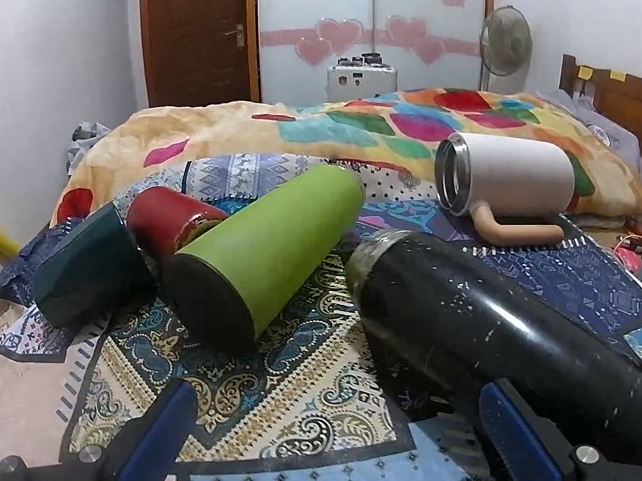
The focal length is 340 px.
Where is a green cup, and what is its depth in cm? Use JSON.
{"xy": [229, 283], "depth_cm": 15.0}
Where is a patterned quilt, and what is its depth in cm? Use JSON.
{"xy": [396, 133], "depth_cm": 67.8}
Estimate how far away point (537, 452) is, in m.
0.068
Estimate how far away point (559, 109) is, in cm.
96.1
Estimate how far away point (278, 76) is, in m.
1.762
